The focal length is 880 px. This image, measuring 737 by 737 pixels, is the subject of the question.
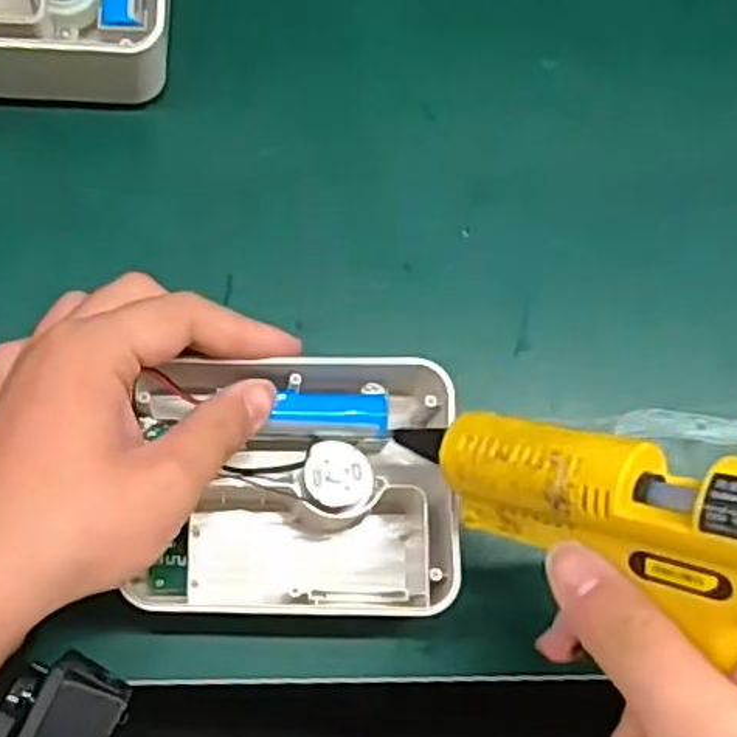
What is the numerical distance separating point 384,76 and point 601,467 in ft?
0.757

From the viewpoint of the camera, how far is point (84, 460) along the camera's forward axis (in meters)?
0.271

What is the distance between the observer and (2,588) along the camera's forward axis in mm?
255

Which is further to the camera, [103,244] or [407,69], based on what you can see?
[407,69]

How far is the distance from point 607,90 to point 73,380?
0.290 meters

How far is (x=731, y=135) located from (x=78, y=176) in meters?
0.295

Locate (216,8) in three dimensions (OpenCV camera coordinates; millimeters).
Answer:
(-74, -164, 419)

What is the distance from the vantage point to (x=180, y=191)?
15.63 inches

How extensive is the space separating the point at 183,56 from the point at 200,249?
91mm

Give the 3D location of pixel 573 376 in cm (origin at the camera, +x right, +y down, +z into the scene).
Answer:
(8.4, 0.6, 40.2)

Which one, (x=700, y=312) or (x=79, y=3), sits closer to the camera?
(x=79, y=3)

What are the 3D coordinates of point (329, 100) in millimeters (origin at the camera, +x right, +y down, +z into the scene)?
(-22, -121, 421)

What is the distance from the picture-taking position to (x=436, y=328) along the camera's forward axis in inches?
15.73

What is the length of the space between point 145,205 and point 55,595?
0.193 metres

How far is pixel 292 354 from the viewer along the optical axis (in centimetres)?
34.4

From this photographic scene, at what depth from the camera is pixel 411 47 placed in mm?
434

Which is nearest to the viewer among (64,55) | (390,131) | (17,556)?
(17,556)

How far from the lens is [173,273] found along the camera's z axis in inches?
15.13

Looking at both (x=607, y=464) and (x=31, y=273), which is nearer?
(x=607, y=464)

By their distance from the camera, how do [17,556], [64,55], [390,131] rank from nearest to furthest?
[17,556]
[64,55]
[390,131]

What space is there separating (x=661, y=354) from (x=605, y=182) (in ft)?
0.271

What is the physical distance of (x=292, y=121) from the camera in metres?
0.415

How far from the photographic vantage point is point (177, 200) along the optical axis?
1.300ft
